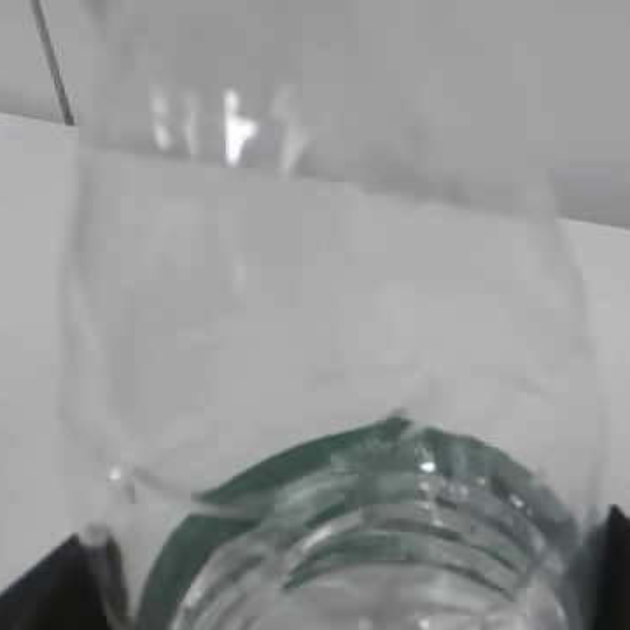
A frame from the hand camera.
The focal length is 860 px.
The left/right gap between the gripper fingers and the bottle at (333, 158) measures 0.4 centimeters left.
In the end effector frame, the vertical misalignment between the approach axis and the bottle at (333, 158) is 0.7 centimeters up.
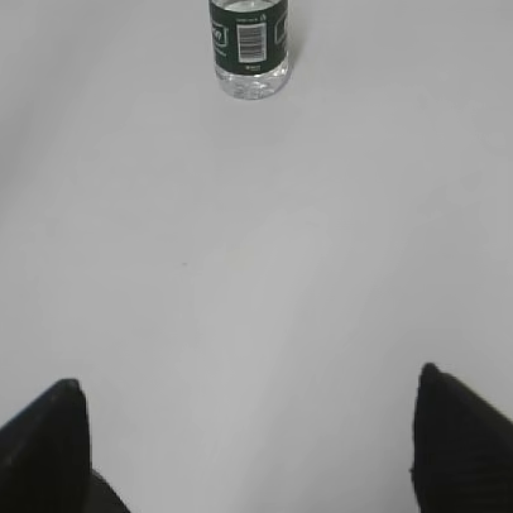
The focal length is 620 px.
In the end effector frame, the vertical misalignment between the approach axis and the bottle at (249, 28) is 5.4 centimeters up.
